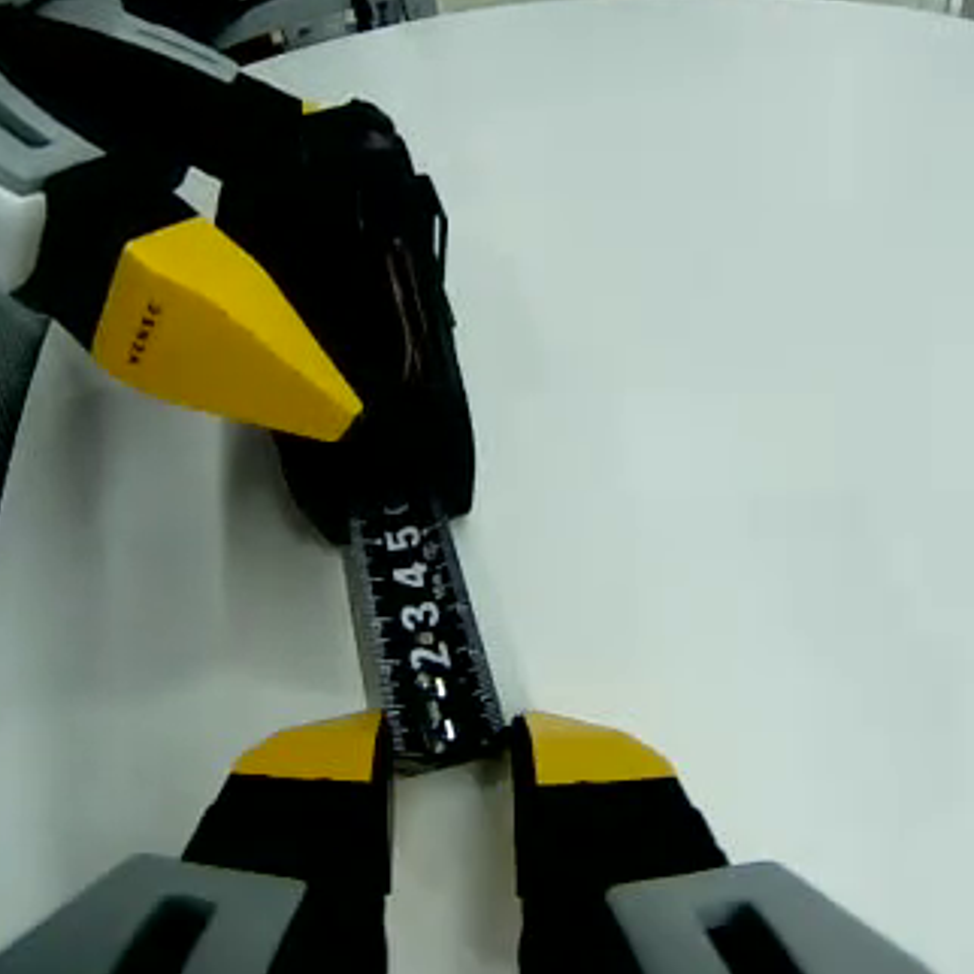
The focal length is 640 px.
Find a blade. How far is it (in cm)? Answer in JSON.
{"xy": [412, 630], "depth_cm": 12.4}
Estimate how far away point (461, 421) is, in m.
0.138
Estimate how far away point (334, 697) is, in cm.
13.2
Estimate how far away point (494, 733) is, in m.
0.112
